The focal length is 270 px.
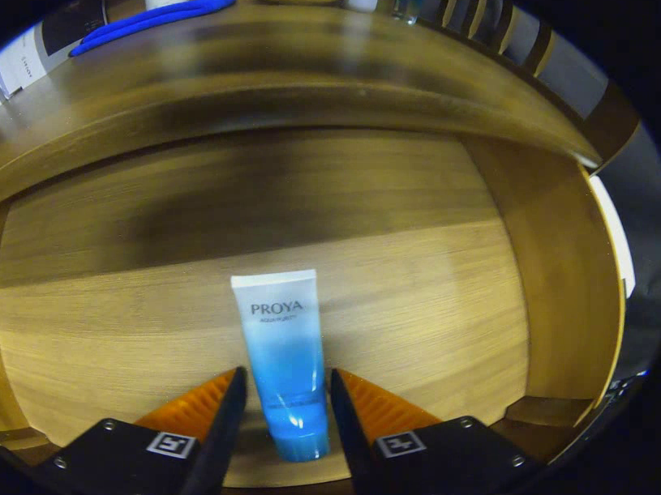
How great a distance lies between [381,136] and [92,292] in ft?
0.863

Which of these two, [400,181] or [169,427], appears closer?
[169,427]

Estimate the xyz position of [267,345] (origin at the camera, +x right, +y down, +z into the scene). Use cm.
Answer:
(-2.9, 5.3, 11.4)

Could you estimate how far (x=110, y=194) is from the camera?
0.480 ft

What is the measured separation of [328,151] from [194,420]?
0.211 m

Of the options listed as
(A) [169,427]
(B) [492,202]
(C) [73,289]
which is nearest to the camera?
(A) [169,427]

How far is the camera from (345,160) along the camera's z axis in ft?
0.631

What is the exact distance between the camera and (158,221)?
0.483 ft

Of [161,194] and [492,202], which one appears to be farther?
[492,202]

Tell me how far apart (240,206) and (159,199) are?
0.060m

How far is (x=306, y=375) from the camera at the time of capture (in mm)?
114

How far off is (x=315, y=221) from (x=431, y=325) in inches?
4.30

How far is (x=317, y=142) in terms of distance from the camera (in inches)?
7.63

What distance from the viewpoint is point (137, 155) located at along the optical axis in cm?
16.2

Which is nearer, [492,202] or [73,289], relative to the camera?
[73,289]

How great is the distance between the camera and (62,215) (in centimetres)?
13.0

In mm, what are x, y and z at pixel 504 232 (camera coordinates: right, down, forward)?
(158, -19, 202)

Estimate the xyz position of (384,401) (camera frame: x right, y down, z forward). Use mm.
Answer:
(29, 81, 103)

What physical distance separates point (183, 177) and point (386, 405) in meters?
0.202

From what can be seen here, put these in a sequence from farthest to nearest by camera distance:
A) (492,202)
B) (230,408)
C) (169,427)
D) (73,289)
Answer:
(492,202), (73,289), (230,408), (169,427)

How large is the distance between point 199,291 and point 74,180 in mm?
177

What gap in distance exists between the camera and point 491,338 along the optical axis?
0.546 feet

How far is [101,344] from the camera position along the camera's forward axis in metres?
0.110
